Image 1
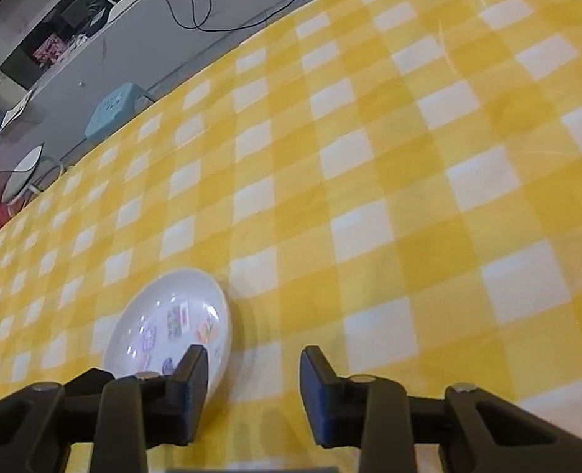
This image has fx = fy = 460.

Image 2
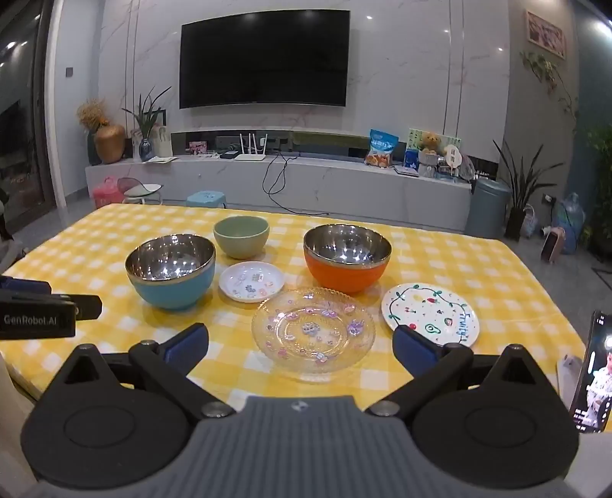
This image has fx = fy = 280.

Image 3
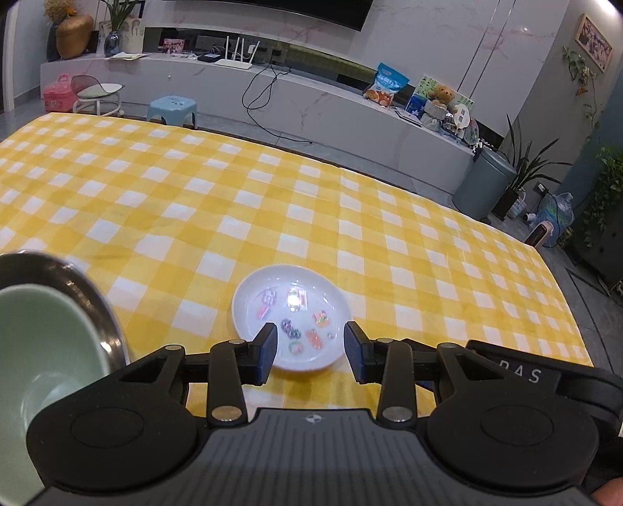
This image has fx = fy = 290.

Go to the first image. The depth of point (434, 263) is eighteen centimetres.
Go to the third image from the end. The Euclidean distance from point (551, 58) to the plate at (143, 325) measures twenty-seven centimetres.
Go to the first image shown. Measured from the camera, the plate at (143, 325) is twenty-six centimetres away.
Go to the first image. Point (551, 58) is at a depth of twenty centimetres.
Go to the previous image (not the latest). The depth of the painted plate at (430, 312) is thirty-five centimetres.
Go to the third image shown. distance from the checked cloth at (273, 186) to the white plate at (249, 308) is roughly eighteen centimetres
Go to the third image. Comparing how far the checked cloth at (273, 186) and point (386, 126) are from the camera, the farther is point (386, 126).
